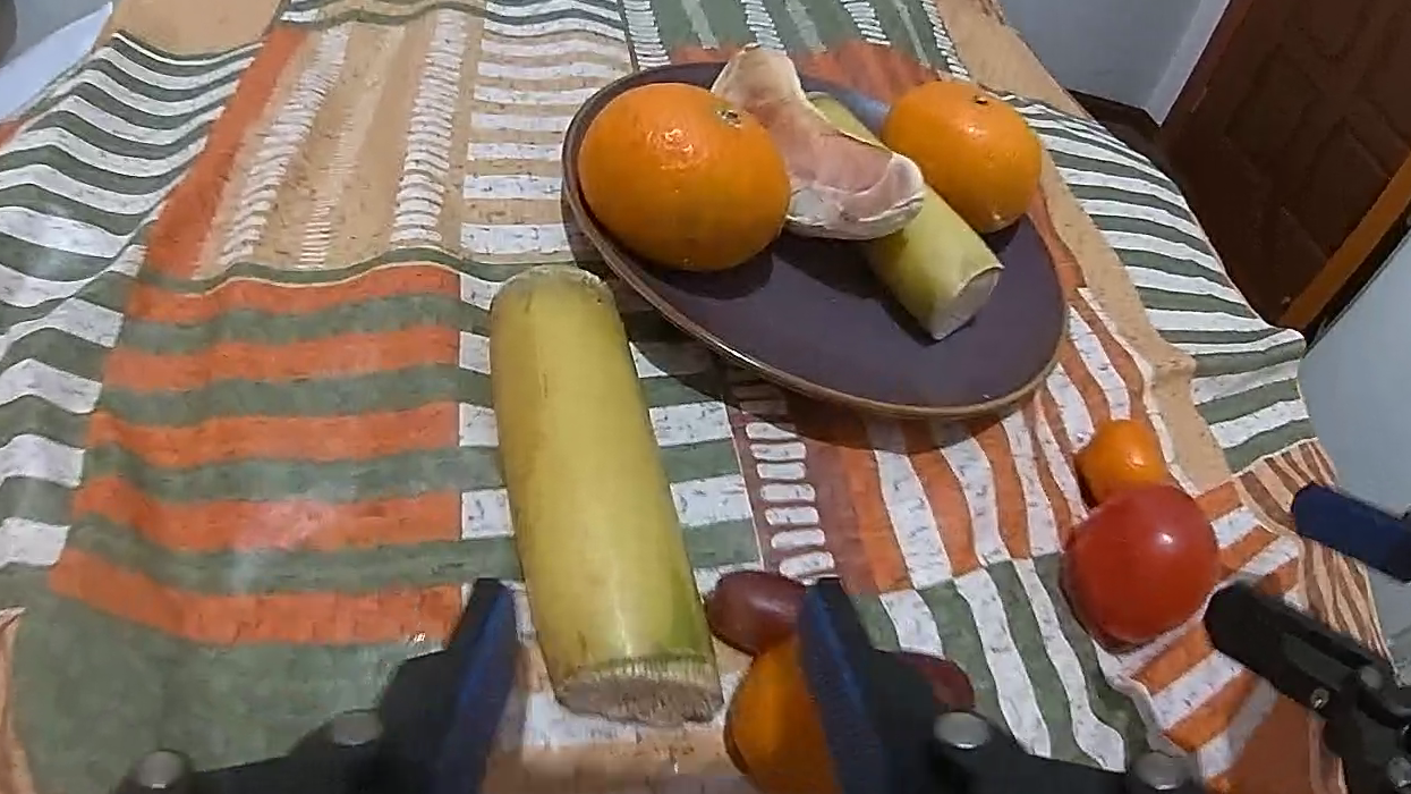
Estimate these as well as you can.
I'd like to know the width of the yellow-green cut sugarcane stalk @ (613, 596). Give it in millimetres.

I'd estimate 35 millimetres.

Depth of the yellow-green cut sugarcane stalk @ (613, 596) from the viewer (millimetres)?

Estimated at 133 millimetres.

